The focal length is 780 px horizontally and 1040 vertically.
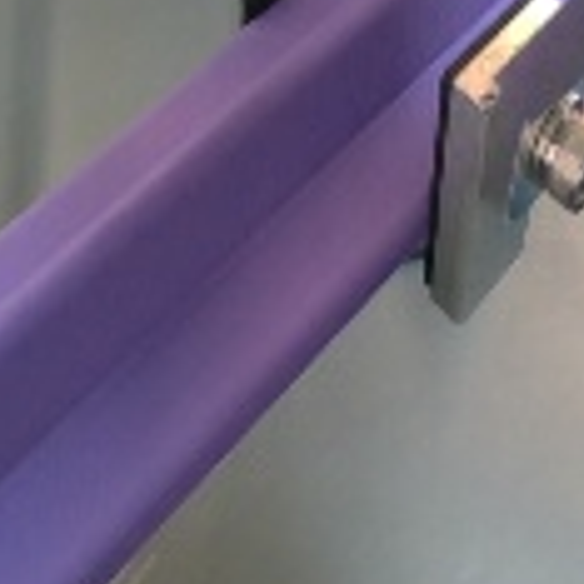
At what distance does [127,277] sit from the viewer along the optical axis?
124 mm

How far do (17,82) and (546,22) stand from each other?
0.344 meters

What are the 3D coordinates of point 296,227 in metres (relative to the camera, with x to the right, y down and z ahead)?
(0.001, -0.009, 0.141)

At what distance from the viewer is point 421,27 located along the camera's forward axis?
5.92 inches

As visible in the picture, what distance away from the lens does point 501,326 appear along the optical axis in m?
0.351

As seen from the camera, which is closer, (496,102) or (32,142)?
(496,102)

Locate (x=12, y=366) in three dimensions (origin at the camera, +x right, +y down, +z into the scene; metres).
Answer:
(-0.041, 0.008, 0.116)

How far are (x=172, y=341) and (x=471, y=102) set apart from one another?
0.056 metres

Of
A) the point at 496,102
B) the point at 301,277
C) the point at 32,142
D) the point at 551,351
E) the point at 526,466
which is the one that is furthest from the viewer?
the point at 32,142

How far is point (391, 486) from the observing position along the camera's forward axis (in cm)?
31.3

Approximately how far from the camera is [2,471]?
0.122 metres

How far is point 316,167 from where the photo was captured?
0.477 feet

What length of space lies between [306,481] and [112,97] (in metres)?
0.199

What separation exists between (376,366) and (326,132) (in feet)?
0.671

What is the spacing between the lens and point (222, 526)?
305mm

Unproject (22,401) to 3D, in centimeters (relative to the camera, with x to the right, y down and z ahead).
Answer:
(-4.1, 1.3, 12.0)

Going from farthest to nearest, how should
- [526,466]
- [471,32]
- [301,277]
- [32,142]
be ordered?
[32,142] → [526,466] → [471,32] → [301,277]

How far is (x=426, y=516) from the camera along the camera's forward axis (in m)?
0.307

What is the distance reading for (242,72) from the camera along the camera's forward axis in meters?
0.136

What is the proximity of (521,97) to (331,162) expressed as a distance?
0.135ft

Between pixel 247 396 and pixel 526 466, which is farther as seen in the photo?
pixel 526 466

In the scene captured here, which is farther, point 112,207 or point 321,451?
point 321,451

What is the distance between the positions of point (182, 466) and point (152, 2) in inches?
14.61
